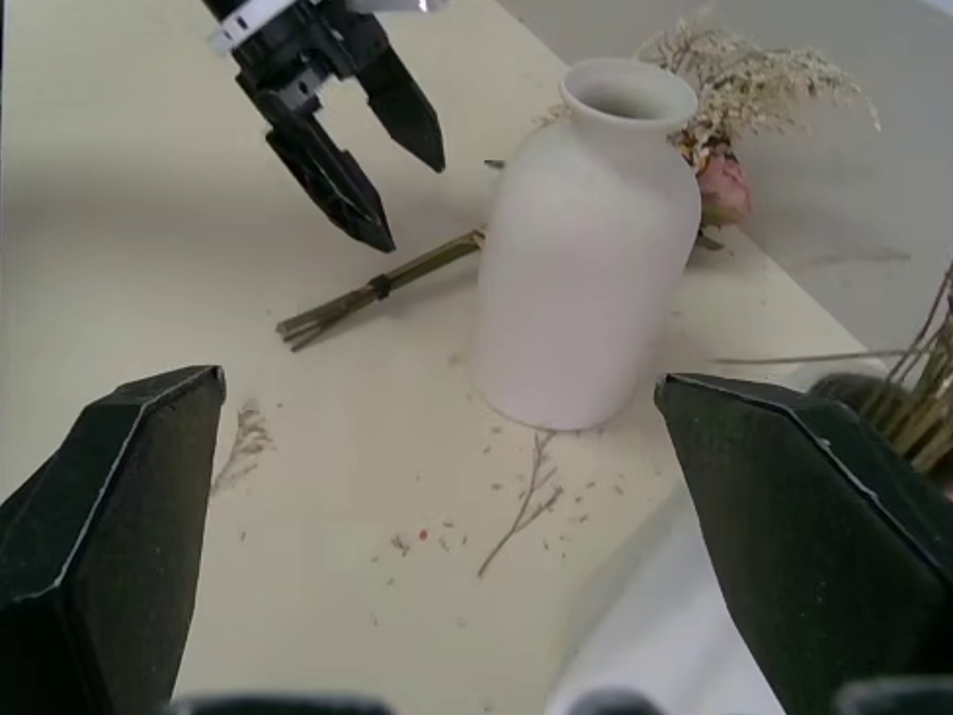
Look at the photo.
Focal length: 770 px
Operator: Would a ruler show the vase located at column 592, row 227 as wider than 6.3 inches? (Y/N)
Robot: N
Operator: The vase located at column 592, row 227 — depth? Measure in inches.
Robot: approximately 10.4 inches
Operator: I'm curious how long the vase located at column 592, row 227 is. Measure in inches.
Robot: approximately 5.9 inches
